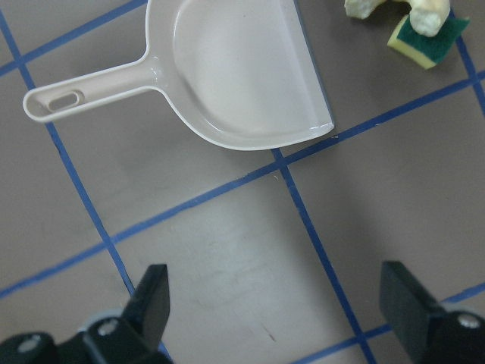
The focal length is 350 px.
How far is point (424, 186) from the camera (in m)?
0.420
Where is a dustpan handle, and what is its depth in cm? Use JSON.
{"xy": [49, 102], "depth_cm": 34.4}
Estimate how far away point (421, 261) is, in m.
0.430
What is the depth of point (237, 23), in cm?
40.6
